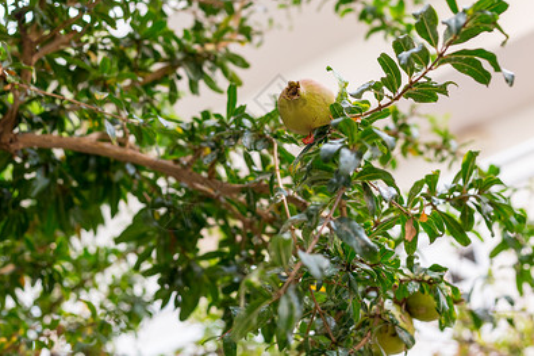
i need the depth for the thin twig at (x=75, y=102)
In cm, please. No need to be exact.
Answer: 133 cm
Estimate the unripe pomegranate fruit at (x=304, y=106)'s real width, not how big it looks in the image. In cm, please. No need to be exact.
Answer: 6 cm
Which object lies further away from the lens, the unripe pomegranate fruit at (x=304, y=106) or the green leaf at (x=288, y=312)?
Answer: The unripe pomegranate fruit
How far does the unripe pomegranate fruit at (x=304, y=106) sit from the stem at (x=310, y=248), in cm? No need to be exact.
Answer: 22 cm
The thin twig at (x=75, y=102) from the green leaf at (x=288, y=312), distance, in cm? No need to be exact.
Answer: 51 cm
